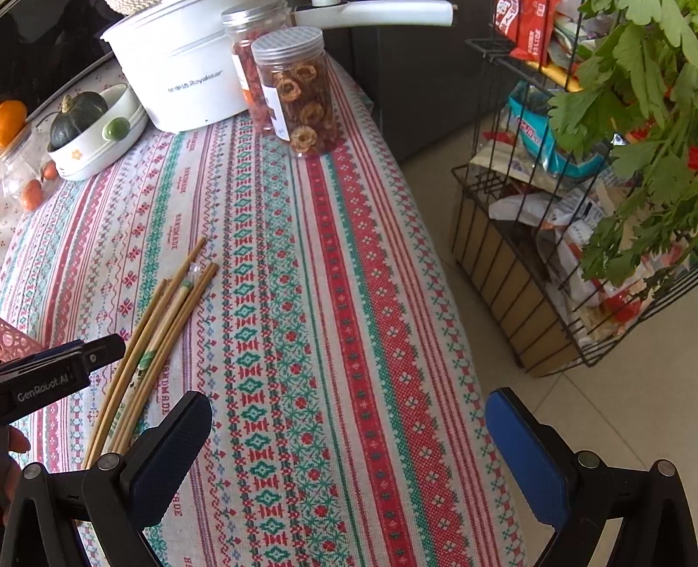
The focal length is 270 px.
1. Give me the direct distance from the surface at (x=350, y=95) to the surface at (x=362, y=310).
(A) 0.291 m
(B) 0.197 m
A
2. Give me the direct distance from the surface at (x=207, y=252) to the surface at (x=453, y=548).
(A) 0.076 m
(B) 0.531 m
(C) 0.278 m
(D) 0.146 m
C
3. Give me the direct distance from the surface at (x=499, y=288) to the surface at (x=168, y=435).
(A) 0.213 m
(B) 0.899 m
(C) 0.104 m
(D) 0.438 m
D
4. Looking at this photo, what's the depth of the surface at (x=350, y=95)?
(A) 0.619 m
(B) 0.344 m
B
